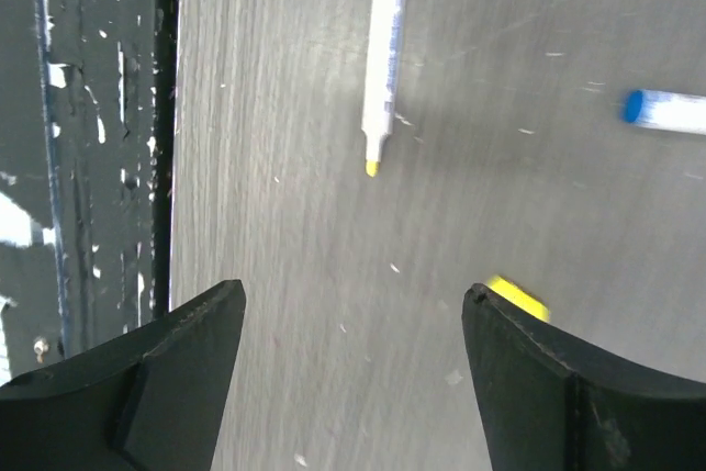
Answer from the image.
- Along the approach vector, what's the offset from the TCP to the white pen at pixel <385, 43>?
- 12 cm
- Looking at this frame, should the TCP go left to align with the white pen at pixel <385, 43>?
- No
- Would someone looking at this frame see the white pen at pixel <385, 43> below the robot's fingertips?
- No
